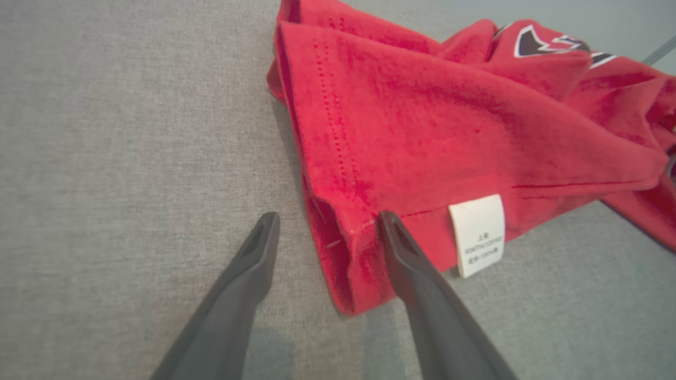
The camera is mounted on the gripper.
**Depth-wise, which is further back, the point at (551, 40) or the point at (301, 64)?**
The point at (551, 40)

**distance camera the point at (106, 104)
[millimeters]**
Approximately 107 millimetres

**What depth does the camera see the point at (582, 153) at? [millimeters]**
Approximately 118 millimetres

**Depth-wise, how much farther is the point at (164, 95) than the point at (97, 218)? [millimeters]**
Approximately 33 millimetres

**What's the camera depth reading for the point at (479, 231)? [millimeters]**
Approximately 118 millimetres

